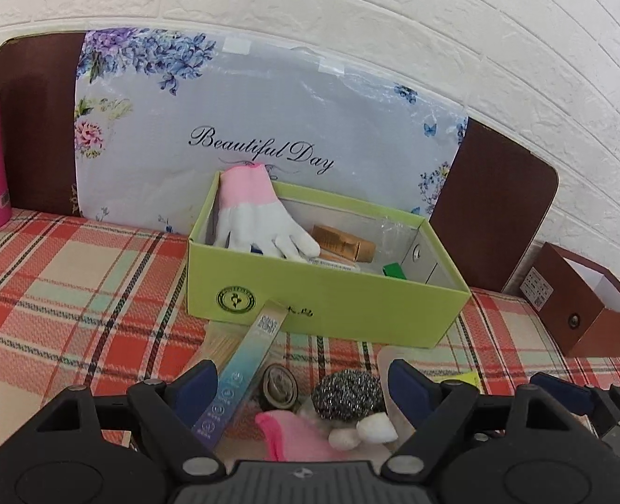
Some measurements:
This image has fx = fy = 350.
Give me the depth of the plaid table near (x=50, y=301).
About 27.6 cm from the camera.
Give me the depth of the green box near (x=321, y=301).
About 31.9 cm from the camera.
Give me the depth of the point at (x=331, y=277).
About 30.4 cm from the camera.
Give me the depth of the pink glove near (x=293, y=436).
About 21.9 cm from the camera.
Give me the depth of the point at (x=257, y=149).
About 39.7 cm from the camera.
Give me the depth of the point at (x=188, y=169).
About 40.0 cm from the camera.
